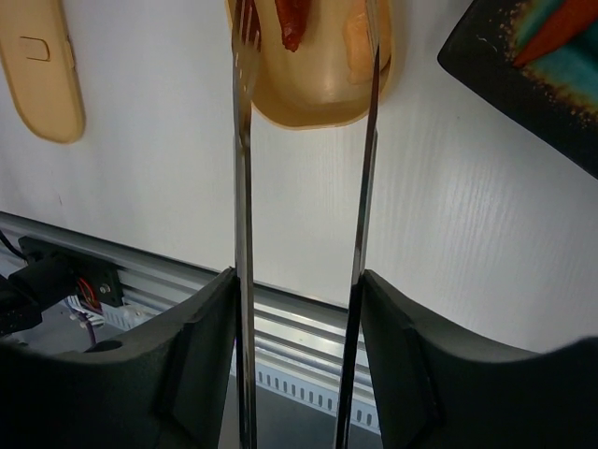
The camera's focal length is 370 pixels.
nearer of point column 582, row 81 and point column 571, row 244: point column 582, row 81
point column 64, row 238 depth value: 49.4 cm
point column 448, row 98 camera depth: 23.0 cm
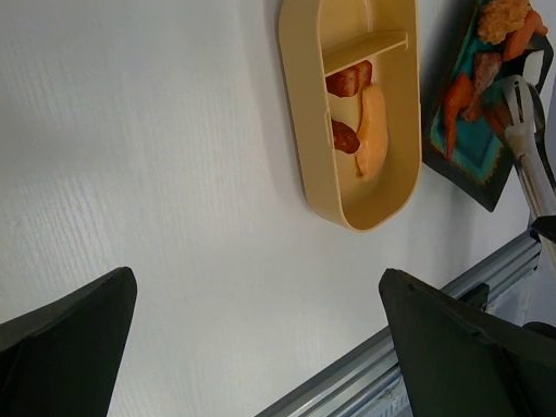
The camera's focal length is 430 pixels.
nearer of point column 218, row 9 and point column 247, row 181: point column 218, row 9
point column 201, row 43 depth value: 25.3 cm
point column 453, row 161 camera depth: 44.6 cm
